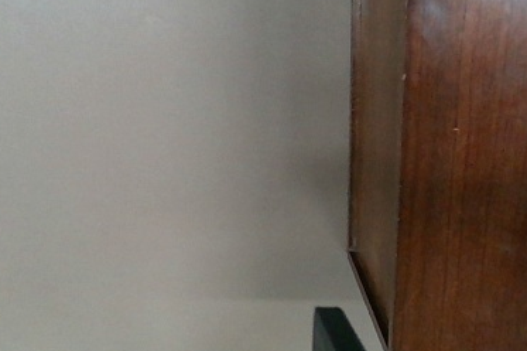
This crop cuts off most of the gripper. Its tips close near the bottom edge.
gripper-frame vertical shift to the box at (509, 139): up by 3.6 cm
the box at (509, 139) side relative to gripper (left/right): right
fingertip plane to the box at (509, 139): 21.9 cm
